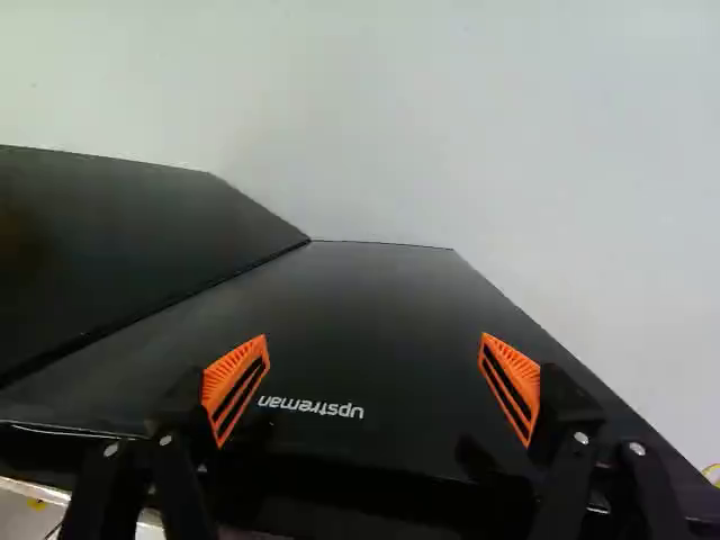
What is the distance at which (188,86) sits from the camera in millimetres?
818

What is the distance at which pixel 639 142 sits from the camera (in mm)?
728

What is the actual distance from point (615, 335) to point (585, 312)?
14.1cm

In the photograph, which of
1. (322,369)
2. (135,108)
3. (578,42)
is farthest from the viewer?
(135,108)

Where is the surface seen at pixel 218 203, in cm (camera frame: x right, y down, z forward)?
(-39.8, -20.7, 69.4)

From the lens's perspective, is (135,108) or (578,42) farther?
(135,108)

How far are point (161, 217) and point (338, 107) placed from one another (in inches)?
22.78

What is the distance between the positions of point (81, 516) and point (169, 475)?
2.4cm

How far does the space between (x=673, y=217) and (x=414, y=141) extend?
2.610 ft

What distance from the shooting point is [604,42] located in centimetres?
67.4

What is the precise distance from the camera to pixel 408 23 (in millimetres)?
713

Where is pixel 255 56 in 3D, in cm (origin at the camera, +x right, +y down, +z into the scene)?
(-34.1, -66.4, 77.3)

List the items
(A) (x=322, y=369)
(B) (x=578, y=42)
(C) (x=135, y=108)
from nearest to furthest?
(A) (x=322, y=369), (B) (x=578, y=42), (C) (x=135, y=108)

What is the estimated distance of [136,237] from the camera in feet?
1.28

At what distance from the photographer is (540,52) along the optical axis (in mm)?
699

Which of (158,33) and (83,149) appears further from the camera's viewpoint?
(83,149)

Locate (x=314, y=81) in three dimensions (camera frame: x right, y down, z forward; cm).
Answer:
(-16.9, -58.8, 77.6)

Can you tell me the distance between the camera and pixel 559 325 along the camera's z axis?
2.961ft

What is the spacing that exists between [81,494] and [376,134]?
88.3cm

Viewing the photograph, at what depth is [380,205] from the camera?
85.2cm

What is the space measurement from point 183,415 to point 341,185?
82.0 cm

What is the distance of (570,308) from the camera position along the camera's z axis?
2.897 ft
